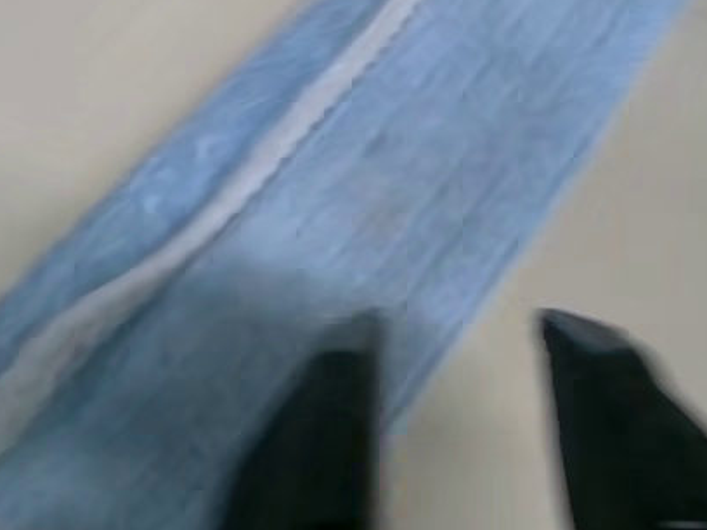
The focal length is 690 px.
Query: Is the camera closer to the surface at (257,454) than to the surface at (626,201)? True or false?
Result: true
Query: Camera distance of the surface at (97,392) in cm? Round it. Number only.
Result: 16
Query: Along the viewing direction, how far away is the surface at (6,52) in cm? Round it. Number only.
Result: 22
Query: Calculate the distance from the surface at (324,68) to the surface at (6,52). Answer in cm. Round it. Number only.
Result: 10
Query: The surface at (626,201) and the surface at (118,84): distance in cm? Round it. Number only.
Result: 15
